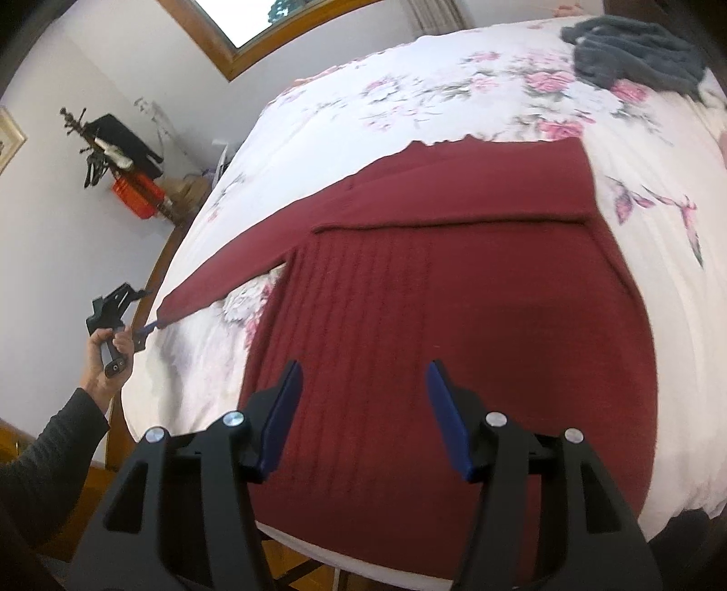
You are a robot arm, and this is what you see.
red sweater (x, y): (x=455, y=328)
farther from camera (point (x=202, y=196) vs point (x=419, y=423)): point (x=202, y=196)
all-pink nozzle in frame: no
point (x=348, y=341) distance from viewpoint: 31.1 centimeters
